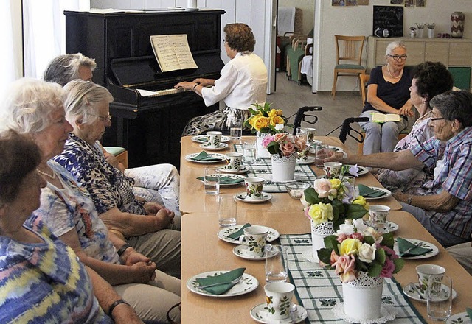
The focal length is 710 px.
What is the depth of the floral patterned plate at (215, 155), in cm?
363.1
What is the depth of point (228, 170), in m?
3.355
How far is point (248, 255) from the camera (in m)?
2.217
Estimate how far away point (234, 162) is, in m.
3.332
